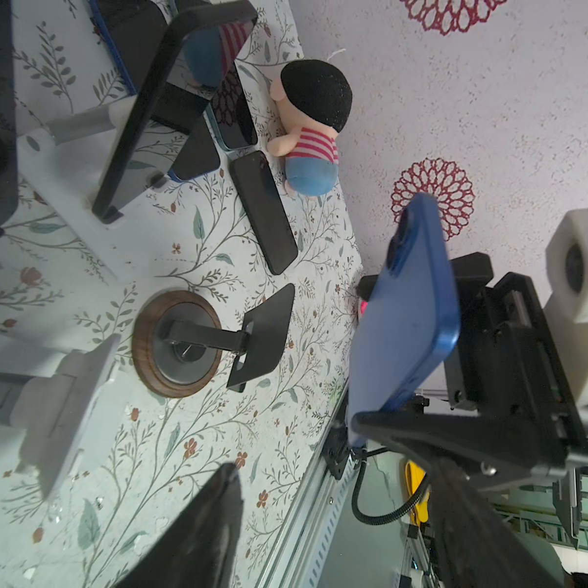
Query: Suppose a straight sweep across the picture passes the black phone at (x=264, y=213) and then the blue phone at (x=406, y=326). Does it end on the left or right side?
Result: right
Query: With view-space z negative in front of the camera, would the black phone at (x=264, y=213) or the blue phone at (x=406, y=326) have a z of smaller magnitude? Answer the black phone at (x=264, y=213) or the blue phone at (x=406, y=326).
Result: the blue phone
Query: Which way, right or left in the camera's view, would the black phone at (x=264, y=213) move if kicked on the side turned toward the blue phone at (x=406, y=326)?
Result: left
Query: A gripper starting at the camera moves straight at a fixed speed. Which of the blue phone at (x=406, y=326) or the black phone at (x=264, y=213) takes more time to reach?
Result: the black phone
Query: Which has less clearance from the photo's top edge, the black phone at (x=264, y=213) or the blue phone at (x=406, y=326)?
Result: the black phone
